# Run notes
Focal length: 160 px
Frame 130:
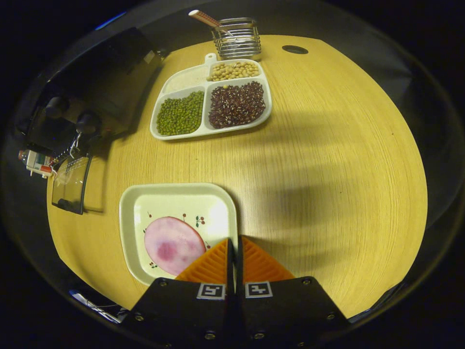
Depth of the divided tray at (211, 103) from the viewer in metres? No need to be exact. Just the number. 0.17
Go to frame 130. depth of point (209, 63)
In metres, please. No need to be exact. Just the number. 0.19
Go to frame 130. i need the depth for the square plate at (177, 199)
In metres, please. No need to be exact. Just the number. 0.16
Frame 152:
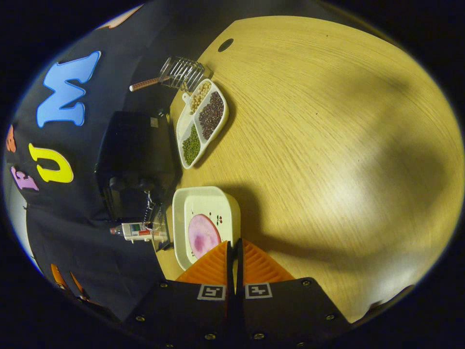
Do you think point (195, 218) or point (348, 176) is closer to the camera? point (348, 176)
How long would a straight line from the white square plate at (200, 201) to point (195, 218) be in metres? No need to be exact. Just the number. 0.03
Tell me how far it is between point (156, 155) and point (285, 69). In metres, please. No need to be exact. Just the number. 0.30
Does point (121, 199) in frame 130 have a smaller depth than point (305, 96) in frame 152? No.
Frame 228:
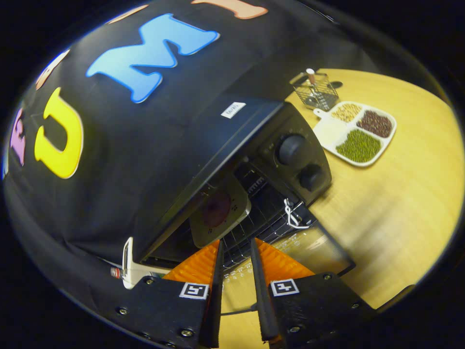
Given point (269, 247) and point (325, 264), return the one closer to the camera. point (269, 247)
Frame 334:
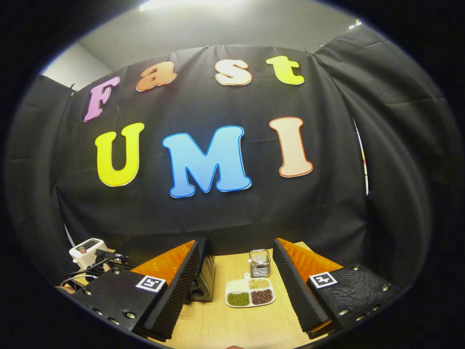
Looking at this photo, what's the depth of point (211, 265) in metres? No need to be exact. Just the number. 0.46
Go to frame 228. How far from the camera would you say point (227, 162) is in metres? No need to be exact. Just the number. 0.14
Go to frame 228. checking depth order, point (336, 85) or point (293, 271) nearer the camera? point (293, 271)
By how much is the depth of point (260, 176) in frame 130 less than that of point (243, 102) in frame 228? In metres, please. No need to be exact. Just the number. 0.04
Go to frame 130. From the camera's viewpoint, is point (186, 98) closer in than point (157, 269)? No.
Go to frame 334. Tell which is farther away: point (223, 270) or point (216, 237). point (216, 237)
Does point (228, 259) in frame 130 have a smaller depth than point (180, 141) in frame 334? Yes.
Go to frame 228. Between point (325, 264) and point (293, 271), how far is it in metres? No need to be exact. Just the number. 0.17
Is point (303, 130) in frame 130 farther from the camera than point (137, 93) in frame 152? No.
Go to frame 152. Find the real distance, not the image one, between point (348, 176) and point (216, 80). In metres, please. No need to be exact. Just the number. 0.27
